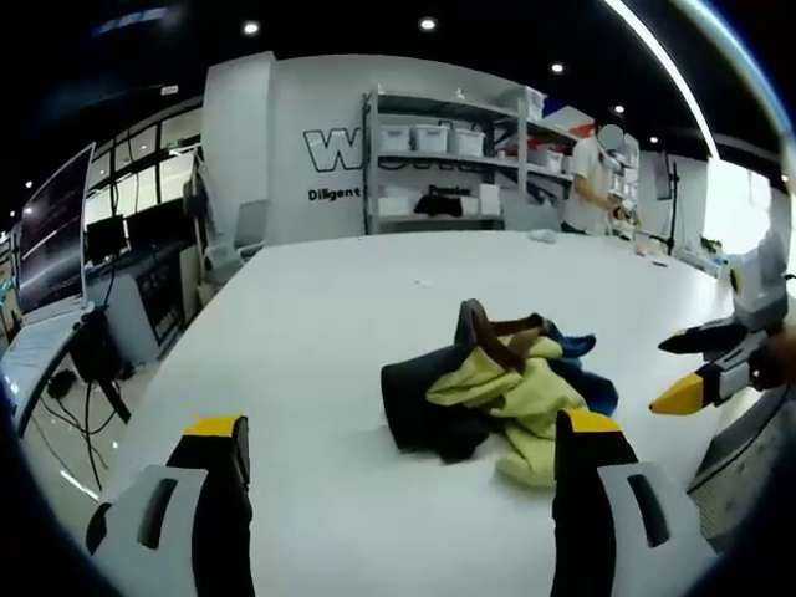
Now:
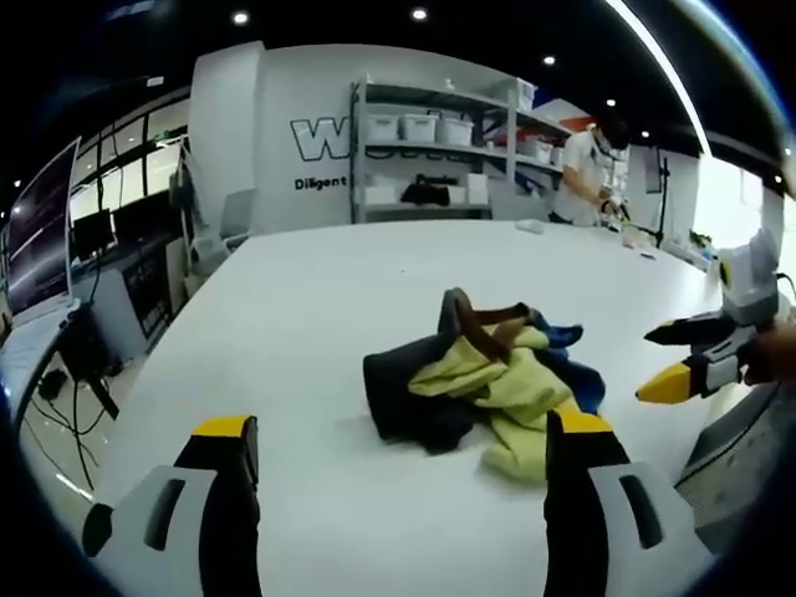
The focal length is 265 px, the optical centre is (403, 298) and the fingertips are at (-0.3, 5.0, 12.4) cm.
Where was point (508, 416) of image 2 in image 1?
[522, 425]
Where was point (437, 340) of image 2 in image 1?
[453, 350]
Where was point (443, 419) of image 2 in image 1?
[459, 429]
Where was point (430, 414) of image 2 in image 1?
[447, 424]
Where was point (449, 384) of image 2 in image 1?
[465, 394]
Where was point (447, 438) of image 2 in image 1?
[463, 447]
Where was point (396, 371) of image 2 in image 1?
[414, 381]
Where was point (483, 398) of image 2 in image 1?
[498, 408]
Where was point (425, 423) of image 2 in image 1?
[442, 433]
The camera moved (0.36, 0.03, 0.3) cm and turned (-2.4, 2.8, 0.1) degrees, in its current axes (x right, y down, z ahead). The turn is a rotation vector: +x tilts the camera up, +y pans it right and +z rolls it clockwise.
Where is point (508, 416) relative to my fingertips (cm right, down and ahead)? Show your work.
In image 1: (522, 425)
Lens distortion: too large to triangulate
Depth by eye: about 20.6 cm
Right of the camera: about 9.3 cm
Down from the camera: about 10.5 cm
Offset = (right, down, depth) - fingertips = (9.3, 10.5, 20.6) - (-0.3, 5.0, 12.4) = (9.6, 5.5, 8.2) cm
Would the fingertips close on that exact spot? no
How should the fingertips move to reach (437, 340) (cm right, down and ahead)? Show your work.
In image 1: (453, 350)
Lens distortion: small
Without the rotation = (453, 350) rotated by (2.4, -2.8, -0.1) degrees = (439, 338)
Shift in x = 439 - 437 = 2 px, too small to triangulate
Depth by eye: about 20.1 cm
Right of the camera = (x - centre x) * depth / focal length = (437 - 403) * 20.1 / 265 = 2.6 cm
Down from the camera = (y - centre y) * depth / focal length = (340 - 298) * 20.1 / 265 = 3.2 cm
Offset = (right, down, depth) - fingertips = (2.6, 3.2, 20.1) - (-0.3, 5.0, 12.4) = (2.9, -1.8, 7.7) cm
Would the fingertips close on that exact spot? no
